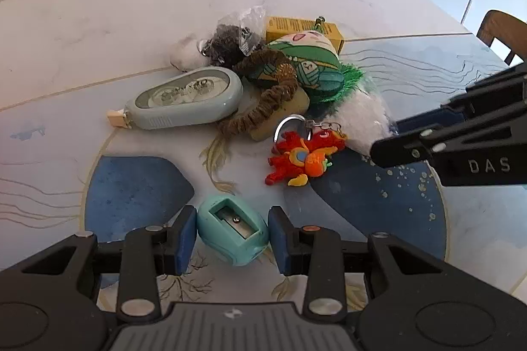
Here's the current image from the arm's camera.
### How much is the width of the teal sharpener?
Around 2.5 centimeters across.

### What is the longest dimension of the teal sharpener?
It comes to about 3.6 centimeters.

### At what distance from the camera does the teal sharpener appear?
Somewhere near 14.3 centimeters.

